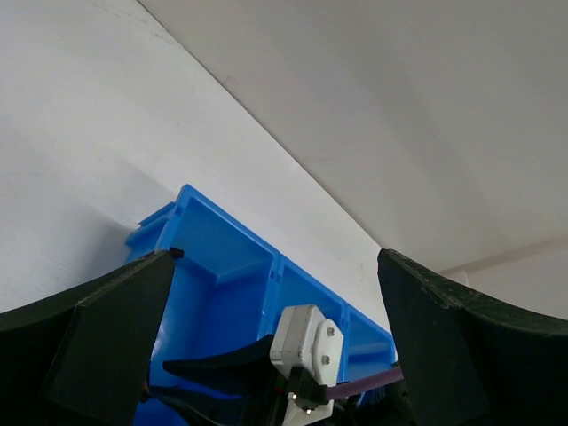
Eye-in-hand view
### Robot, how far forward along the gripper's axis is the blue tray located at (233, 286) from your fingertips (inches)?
Approx. 5in.

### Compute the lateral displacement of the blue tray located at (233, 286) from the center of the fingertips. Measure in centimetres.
Probably 6cm left.

